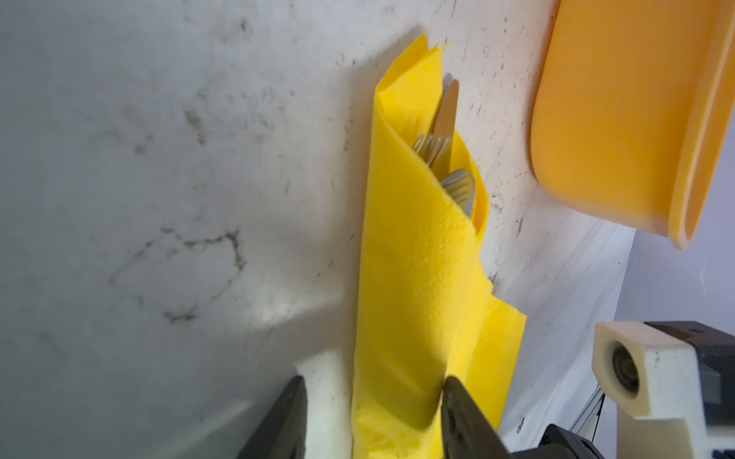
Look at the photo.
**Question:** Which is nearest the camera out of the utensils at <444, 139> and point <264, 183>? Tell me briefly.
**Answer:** Weighing the utensils at <444, 139> against point <264, 183> for camera distance, the nearer is point <264, 183>.

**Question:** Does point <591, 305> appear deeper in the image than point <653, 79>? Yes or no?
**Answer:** Yes

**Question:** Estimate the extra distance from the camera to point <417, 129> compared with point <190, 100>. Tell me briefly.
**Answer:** The difference in camera distance, point <417, 129> minus point <190, 100>, is 3.2 centimeters.

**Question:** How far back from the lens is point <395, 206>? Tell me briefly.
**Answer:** The camera sees point <395, 206> at a depth of 8.2 centimeters.

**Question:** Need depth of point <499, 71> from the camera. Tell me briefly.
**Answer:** Measured from the camera, point <499, 71> is 13.0 centimeters away.

